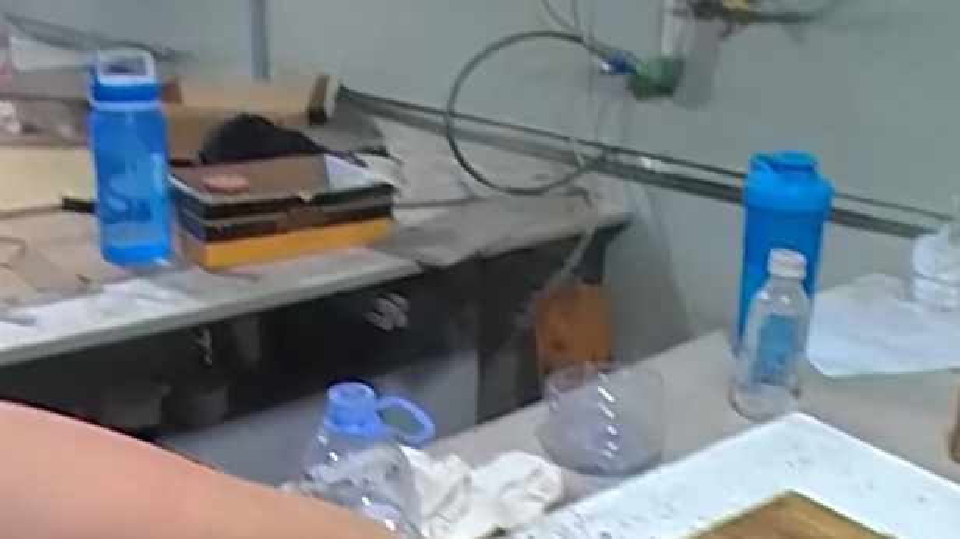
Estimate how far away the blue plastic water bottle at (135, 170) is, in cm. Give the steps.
Endpoints: (122, 47), (138, 266)
Physical size ≈ 33.6 cm
Apparent size = √((138 - 122)² + (266 - 47)²) = 220 px
Focal length ≈ 990 px
Depth = focal length · physical size / apparent size = 990 · 33.6 / 220 = 151.2 cm
